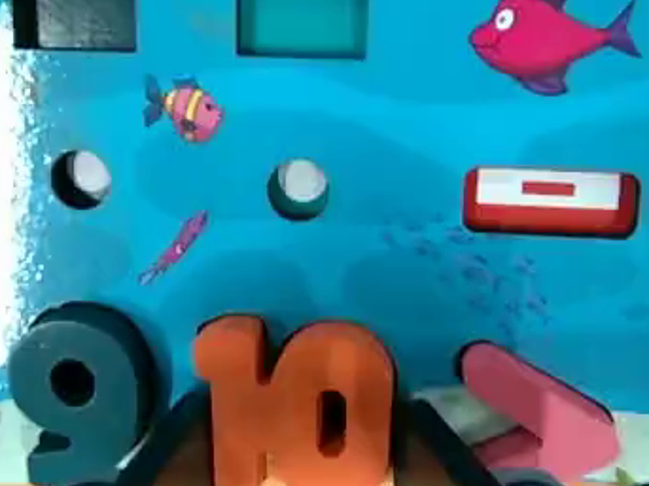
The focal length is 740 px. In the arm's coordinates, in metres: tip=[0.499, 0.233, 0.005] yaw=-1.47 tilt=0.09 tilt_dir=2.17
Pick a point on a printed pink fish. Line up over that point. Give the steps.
Printed pink fish: at (192, 108)
Where the gripper would land: (316, 424)
Gap right in the picture ~ -0.023 m
Gap up in the picture ~ 0.068 m
Picture right, in the arm's axes = (cos(yaw), sin(yaw)) = (cos(-1.47), sin(-1.47)) = (0.101, -0.995)
Picture up, in the arm's axes = (-sin(yaw), cos(yaw)) = (0.995, 0.101)
Move = gap right * picture right + gap up * picture up = -0.023 * (0.101, -0.995) + 0.068 * (0.995, 0.101) = (0.065, 0.030) m
Goal = tip + move = (0.499, 0.233) + (0.065, 0.030) = (0.564, 0.263) m
Length of the move = sqrt(0.065**2 + 0.030**2) = 0.072 m
Lined up to begin with (within 0.02 m)? 0.072 >= 0.02, so no
